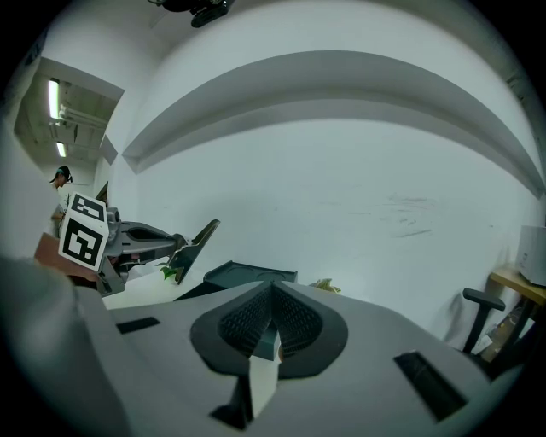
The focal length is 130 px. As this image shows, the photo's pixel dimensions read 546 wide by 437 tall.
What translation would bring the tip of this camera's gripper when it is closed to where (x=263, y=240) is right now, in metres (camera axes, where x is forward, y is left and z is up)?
(0.308, 0.022, -0.021)

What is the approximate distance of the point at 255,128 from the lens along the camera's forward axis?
1.364 ft

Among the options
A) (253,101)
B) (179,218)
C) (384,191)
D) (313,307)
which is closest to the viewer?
(313,307)

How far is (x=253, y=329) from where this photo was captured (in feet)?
0.243

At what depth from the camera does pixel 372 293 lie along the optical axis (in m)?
0.313

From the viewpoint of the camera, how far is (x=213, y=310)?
0.060 metres

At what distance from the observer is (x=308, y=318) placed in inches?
2.49

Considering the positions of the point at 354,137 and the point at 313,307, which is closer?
the point at 313,307

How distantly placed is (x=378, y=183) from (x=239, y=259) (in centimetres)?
51.9

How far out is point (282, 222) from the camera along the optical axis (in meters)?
0.394

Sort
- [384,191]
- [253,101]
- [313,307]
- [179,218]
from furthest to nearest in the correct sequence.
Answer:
[179,218], [253,101], [384,191], [313,307]

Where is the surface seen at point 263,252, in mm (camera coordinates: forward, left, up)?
(415, 29, -114)

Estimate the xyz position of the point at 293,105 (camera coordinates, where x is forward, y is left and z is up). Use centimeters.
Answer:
(37.2, -7.6, 40.3)

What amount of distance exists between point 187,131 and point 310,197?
0.706 metres

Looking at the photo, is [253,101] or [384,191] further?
[253,101]

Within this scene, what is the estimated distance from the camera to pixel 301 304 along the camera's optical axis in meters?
0.071

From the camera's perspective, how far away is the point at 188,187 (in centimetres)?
51.8

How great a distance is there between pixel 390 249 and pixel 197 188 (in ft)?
2.427

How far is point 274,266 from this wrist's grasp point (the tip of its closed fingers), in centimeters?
31.6

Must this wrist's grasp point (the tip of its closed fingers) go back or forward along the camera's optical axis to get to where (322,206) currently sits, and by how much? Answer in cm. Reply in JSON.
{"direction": "forward", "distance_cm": 25.3}

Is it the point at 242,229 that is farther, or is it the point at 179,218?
the point at 179,218

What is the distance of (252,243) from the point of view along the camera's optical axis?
16.78 inches

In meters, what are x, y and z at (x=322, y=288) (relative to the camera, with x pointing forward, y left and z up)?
(0.284, -0.127, -0.177)

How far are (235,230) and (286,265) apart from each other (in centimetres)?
21.3

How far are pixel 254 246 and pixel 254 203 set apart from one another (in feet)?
0.470

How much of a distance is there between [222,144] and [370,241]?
24.64 inches

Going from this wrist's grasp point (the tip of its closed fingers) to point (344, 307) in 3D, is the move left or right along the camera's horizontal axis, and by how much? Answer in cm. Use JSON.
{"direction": "right", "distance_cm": 4.9}
